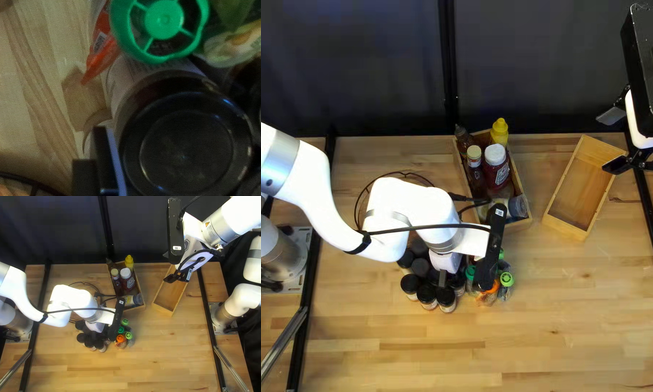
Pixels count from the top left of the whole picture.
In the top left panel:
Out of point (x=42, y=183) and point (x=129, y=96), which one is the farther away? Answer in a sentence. Point (x=42, y=183) is more distant.
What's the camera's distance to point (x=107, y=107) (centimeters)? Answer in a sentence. I'd say 29.5 cm.
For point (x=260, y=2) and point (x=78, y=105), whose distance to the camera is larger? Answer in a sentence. Point (x=78, y=105) is further away.
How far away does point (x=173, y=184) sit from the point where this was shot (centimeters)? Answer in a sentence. Point (x=173, y=184) sits about 17.7 cm away.
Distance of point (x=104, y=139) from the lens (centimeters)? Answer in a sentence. The depth is 13.6 cm.
